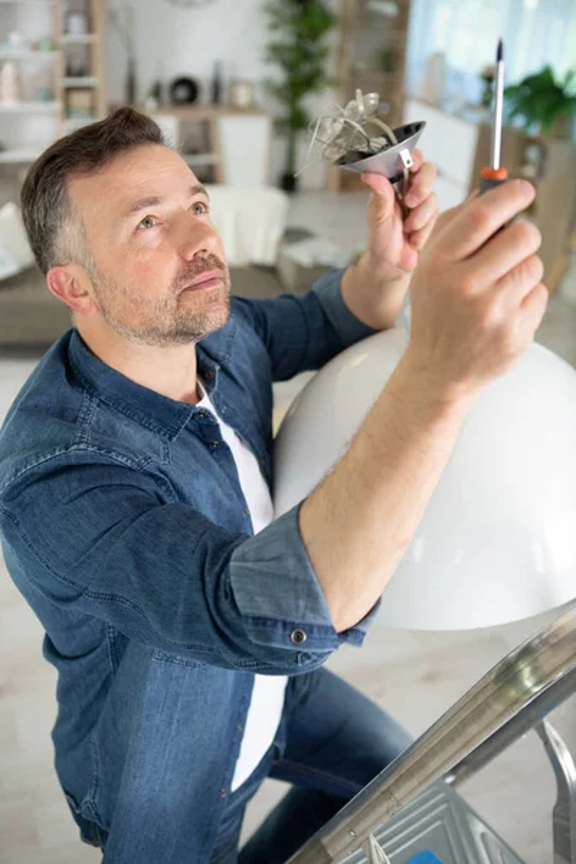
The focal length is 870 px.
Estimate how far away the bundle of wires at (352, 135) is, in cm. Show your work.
Opposite edges: (298, 173), (394, 135)
Physical span ≈ 10.6 cm
Span in the image = √((394 - 298)² + (173 - 135)²) = 103 px
Distance from the camera = focal length × physical span / span in the image = 870 × 10.6 / 103 = 89.5 cm
